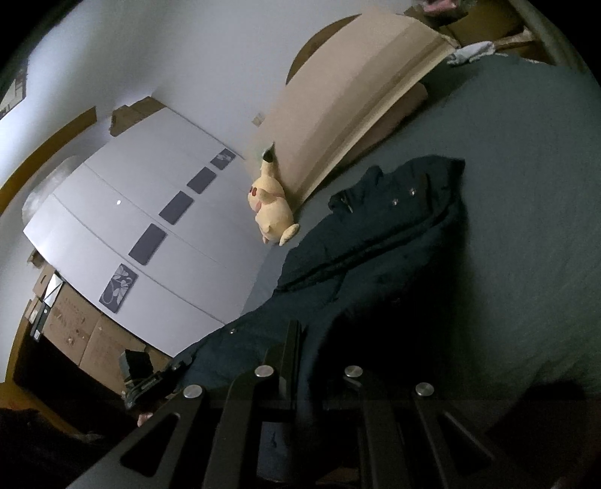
- Locate a wardrobe and estimate the distance from the camera (feet). Answer absent if you can't see it.
= (124, 241), 4.2 feet
